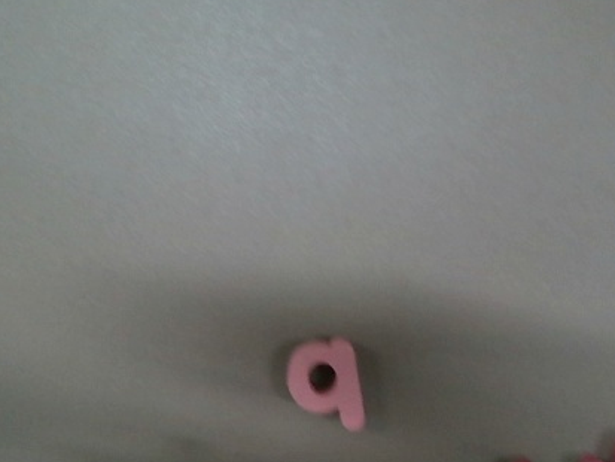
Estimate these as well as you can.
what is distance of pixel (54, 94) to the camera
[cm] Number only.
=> 20.3
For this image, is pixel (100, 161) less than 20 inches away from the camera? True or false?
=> True.
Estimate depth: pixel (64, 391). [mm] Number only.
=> 209
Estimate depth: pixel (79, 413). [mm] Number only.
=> 209
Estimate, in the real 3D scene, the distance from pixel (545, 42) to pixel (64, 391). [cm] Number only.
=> 20.9
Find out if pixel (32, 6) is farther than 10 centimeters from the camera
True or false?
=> True.
